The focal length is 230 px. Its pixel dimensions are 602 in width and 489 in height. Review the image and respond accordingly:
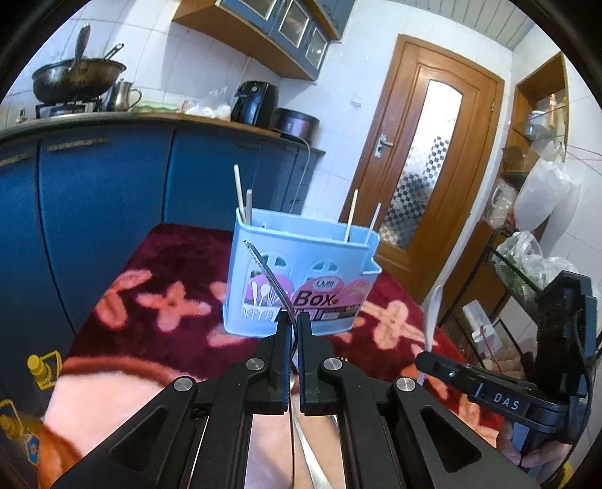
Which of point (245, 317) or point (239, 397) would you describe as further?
point (245, 317)

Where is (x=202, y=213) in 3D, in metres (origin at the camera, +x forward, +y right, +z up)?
(0.773, -0.336, 0.160)

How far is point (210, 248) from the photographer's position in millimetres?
424

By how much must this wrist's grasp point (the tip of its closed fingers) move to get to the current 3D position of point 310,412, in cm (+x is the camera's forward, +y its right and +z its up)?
(-6.4, 0.5, -1.8)

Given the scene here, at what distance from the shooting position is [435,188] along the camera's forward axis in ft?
4.366

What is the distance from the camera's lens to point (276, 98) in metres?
1.048

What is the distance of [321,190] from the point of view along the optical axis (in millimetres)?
1654

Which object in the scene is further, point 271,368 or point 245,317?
point 245,317

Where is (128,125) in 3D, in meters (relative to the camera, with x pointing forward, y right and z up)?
(0.363, -0.385, 0.302)

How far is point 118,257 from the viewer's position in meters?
0.505

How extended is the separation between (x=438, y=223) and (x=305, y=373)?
5.484 feet

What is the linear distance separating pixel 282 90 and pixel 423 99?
1054 millimetres

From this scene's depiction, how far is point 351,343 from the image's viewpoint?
0.297 meters

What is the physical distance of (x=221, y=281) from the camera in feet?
1.151

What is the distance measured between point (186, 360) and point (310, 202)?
5.306 feet

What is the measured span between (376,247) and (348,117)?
147.4 cm

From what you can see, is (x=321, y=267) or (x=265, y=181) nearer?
(x=321, y=267)

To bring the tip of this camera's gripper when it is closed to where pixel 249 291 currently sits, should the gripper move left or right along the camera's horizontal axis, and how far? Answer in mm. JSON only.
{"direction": "left", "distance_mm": 49}

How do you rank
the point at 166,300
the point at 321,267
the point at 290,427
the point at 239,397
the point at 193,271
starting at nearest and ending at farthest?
the point at 239,397, the point at 290,427, the point at 321,267, the point at 166,300, the point at 193,271

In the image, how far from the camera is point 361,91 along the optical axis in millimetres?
1287

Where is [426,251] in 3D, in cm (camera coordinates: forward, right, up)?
(149.2, 93.6, 4.3)

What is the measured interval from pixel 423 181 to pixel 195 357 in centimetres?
162.8

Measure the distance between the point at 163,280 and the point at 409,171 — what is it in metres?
1.569

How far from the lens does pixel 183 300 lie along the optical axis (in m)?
0.286

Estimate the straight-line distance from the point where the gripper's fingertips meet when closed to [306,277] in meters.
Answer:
0.118

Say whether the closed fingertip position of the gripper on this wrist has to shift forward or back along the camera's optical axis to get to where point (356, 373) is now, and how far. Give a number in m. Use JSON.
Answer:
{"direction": "back", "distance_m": 0.057}

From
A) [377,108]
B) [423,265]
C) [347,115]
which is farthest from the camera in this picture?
[423,265]
